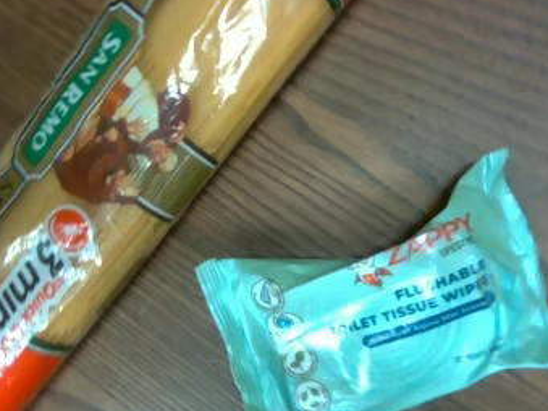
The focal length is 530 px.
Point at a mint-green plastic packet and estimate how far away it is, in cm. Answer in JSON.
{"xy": [359, 337], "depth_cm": 19.3}
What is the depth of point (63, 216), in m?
0.209
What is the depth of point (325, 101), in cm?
22.1
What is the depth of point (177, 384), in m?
0.242
